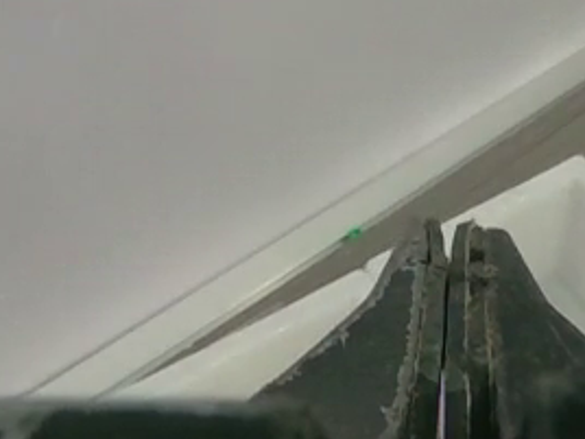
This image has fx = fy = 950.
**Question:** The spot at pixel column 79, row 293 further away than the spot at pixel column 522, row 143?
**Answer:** No

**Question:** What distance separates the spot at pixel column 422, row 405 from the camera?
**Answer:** 8.0 centimeters

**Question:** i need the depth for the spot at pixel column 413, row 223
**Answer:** 51.9 centimeters

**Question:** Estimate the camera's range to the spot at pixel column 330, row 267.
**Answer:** 51.2 centimeters

